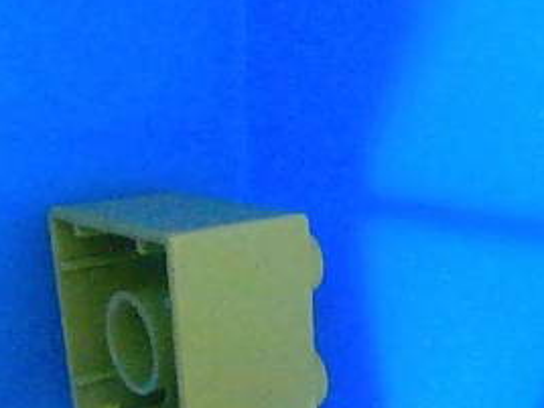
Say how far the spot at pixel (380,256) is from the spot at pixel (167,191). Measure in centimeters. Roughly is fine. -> 3
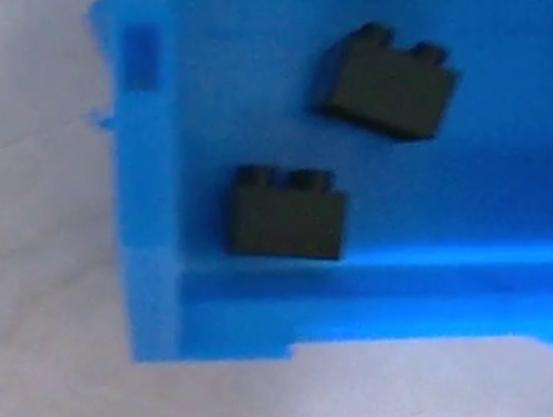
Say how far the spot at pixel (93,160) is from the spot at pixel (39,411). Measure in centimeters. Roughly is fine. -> 8
